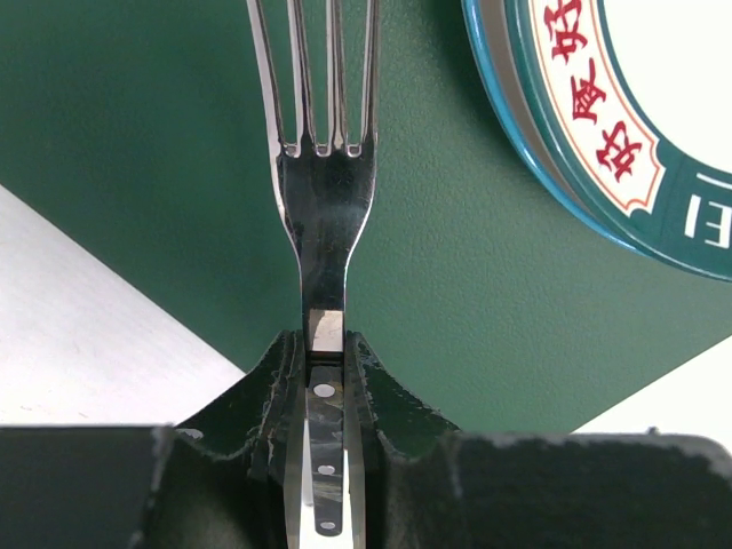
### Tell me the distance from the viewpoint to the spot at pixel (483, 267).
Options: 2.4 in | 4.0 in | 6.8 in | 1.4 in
6.8 in

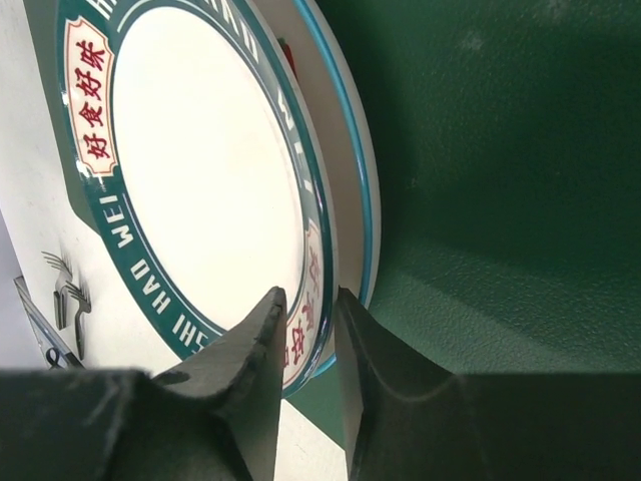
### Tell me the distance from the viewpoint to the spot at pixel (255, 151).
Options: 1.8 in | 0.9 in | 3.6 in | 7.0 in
7.0 in

